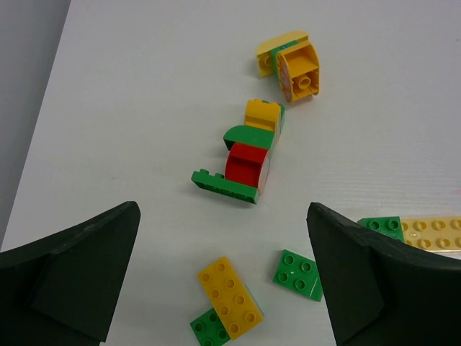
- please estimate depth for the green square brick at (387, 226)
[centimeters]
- It's about 24.4 centimeters away.
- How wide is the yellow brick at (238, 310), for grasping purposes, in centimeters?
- Approximately 3.3 centimeters.
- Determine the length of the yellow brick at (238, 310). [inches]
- It's about 2.5 inches long.
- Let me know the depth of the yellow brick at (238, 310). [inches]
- Its depth is about 9.5 inches.
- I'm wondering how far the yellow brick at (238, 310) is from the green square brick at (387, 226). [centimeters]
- About 14.9 centimeters apart.
